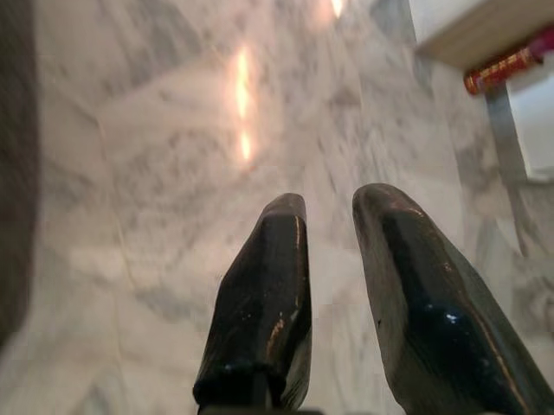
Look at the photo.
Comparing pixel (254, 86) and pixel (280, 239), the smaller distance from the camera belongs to pixel (280, 239).
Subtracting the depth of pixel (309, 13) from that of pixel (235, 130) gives -6 inches.
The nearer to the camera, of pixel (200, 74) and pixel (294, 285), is pixel (294, 285).
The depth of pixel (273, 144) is 33 inches.
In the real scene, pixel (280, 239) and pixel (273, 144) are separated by 31 inches, point to point.
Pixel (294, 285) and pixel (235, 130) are 31 inches apart.
